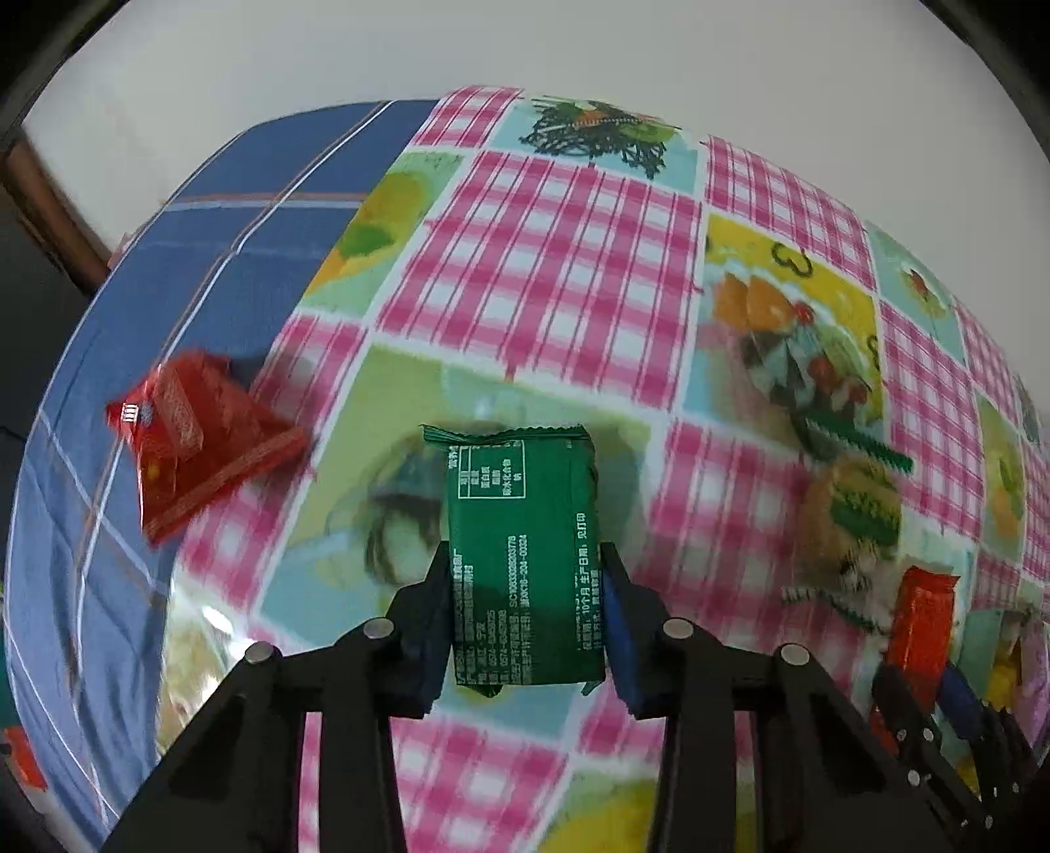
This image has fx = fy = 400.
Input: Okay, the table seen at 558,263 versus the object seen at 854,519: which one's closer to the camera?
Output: the object seen at 854,519
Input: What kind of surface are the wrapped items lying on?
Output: They are on a surface covered with a cloth that has pink-and-white checks, fruit-like pictures and a blue border.
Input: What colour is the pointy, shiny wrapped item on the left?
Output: It is red.
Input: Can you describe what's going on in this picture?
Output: A black gripper is positioned around a green packet with white printed text, above a patterned cloth. A shiny red wrapped item lies to the left, and a clear-and-green package and a red packet are on the right. Another dark gripper is partly visible in the lower right corner.
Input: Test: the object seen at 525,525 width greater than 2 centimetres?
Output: yes
